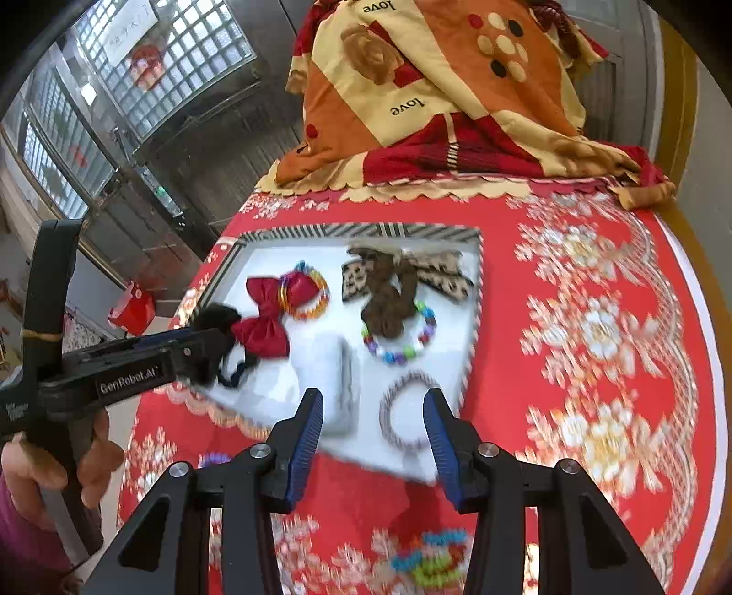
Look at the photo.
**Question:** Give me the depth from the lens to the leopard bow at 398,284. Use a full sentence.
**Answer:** Measured from the camera, the leopard bow at 398,284 is 265 millimetres away.

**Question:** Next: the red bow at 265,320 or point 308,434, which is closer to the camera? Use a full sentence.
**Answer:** Checking the red bow at 265,320 against point 308,434, the one with less depth is point 308,434.

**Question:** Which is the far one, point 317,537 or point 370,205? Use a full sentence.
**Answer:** Between point 370,205 and point 317,537, the one that lies farther from the camera is point 370,205.

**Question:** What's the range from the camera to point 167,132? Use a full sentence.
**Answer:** Relative to the camera, point 167,132 sits at a depth of 605 millimetres.

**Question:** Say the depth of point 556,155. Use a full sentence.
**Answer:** From the lens, point 556,155 is about 293 millimetres away.

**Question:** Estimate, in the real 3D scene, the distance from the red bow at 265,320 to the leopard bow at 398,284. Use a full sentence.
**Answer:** A string stretched from the red bow at 265,320 to the leopard bow at 398,284 would measure 144 millimetres.

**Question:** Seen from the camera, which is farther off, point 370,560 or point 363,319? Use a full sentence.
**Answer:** Looking at point 370,560 and point 363,319, the one further back is point 363,319.

